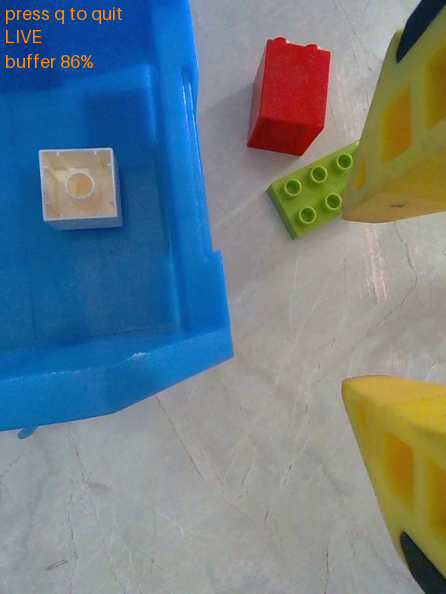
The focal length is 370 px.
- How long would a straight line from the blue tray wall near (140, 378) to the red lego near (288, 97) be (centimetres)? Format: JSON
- {"estimate_cm": 15.0}
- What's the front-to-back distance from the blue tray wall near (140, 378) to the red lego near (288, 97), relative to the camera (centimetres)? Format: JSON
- {"estimate_cm": 8.3}
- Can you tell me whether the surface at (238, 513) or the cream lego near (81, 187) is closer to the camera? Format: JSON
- {"estimate": "cream lego near (81, 187)"}
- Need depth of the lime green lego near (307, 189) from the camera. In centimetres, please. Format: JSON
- {"estimate_cm": 19.1}
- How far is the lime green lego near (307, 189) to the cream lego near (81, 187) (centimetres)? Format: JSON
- {"estimate_cm": 11.2}
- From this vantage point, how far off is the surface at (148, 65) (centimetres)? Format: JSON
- {"estimate_cm": 18.3}
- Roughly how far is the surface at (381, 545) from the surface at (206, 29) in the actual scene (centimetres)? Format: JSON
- {"estimate_cm": 30.0}
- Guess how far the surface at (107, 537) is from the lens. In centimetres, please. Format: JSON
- {"estimate_cm": 18.2}
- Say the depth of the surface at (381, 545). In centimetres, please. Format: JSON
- {"estimate_cm": 20.0}
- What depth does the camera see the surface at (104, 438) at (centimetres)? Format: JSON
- {"estimate_cm": 18.3}
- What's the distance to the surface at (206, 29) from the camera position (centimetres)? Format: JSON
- {"estimate_cm": 19.7}
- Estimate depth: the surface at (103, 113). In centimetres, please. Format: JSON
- {"estimate_cm": 18.4}
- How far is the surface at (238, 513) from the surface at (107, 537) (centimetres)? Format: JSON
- {"estimate_cm": 6.7}
